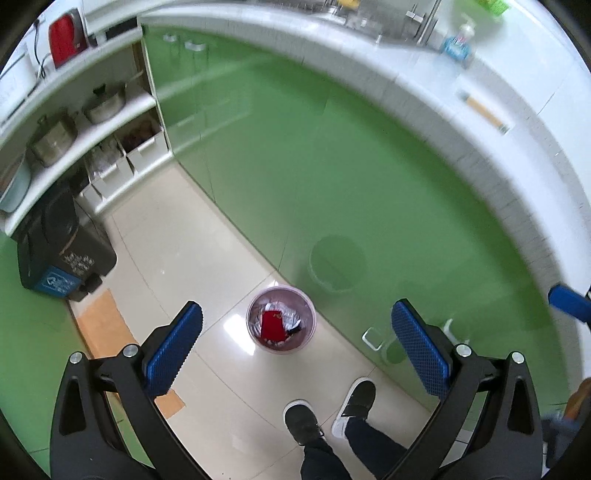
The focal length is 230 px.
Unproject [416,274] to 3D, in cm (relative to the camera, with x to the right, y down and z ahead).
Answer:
(17.9, 5.2, 29.9)

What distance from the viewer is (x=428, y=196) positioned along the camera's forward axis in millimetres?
205

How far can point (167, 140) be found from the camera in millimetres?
904

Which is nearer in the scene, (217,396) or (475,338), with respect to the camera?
(475,338)

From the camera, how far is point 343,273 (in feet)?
1.557

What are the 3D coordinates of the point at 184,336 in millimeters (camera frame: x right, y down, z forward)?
(-48, 42, 84)

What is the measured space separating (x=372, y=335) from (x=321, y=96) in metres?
0.604

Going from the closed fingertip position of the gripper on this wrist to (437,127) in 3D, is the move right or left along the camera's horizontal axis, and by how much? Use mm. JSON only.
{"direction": "right", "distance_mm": 118}

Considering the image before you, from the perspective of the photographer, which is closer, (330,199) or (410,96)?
(410,96)

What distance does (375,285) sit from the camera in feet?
1.328

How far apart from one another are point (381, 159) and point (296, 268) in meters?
0.505

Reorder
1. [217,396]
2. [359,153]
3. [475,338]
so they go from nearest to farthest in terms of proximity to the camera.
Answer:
[359,153] < [475,338] < [217,396]

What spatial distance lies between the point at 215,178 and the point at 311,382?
0.814 meters

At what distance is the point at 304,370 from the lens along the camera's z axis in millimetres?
751

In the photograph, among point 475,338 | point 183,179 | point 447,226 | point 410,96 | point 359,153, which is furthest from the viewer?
point 183,179

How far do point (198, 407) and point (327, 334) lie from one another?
0.593 m

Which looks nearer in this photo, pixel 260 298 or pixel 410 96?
pixel 410 96

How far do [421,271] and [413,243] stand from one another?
5.1 cm

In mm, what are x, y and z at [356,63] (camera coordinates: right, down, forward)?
(55, -158, 154)

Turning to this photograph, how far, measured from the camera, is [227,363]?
0.721m

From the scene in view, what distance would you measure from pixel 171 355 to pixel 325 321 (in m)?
0.834

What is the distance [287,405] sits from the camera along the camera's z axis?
0.684 m

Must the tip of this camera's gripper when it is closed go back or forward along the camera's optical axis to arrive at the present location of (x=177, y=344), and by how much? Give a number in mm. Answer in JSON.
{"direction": "back", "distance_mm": 54}

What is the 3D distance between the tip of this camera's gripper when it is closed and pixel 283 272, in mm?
688

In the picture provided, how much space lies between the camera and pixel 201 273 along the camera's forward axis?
2.779ft

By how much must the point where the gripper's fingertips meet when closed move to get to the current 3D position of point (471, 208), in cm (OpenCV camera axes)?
(16.8, -6.4, 3.7)

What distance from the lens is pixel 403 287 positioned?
343mm
